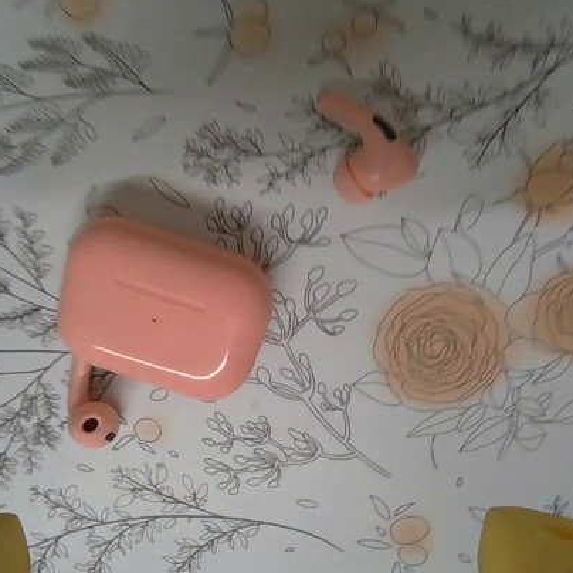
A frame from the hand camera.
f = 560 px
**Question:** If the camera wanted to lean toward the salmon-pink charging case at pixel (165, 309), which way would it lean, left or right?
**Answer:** left

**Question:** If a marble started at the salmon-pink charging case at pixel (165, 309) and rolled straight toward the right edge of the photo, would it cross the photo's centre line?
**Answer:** yes

